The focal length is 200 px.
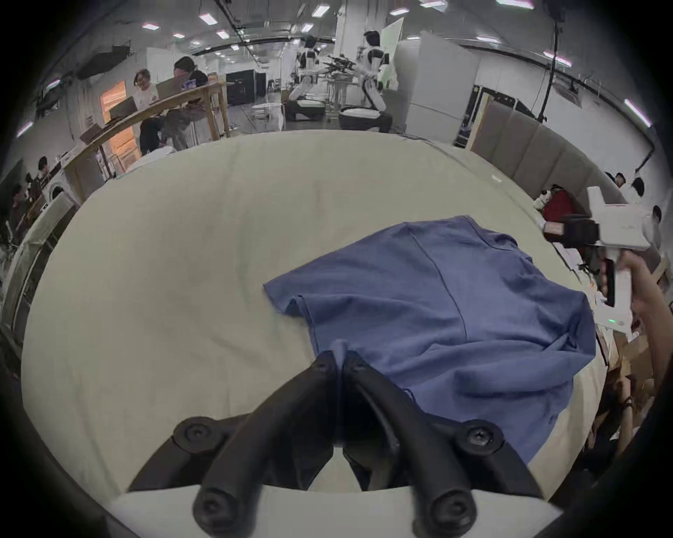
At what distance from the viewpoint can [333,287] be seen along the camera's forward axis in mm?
202

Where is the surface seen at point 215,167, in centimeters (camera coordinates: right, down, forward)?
(-30.3, -25.3, 39.3)

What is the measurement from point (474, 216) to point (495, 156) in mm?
771

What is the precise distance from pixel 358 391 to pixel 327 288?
0.129 m

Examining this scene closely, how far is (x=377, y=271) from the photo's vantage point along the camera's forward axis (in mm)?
222

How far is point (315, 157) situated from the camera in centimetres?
44.1

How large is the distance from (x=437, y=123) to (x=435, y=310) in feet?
11.053

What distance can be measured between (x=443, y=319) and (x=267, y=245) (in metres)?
0.224

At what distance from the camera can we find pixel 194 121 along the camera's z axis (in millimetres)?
1288

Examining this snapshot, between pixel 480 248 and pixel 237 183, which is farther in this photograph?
pixel 237 183

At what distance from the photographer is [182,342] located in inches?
6.08

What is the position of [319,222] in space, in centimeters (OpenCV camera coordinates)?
(-2.6, -6.8, 28.2)

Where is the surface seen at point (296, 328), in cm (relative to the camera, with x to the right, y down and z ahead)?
(-3.9, 5.6, 18.2)

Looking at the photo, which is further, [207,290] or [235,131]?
[235,131]

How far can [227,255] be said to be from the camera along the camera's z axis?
0.228m

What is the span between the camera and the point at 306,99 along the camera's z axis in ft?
8.179

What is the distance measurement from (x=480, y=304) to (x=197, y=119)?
250.0cm

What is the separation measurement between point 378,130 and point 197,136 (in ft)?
7.266

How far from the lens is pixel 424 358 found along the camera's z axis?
15.0 centimetres

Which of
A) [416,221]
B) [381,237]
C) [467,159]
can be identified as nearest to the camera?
[381,237]

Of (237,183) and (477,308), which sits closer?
(477,308)

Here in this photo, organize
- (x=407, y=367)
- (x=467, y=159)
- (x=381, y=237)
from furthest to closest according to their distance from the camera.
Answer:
(x=467, y=159) → (x=381, y=237) → (x=407, y=367)

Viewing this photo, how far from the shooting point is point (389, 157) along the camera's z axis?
0.498 meters
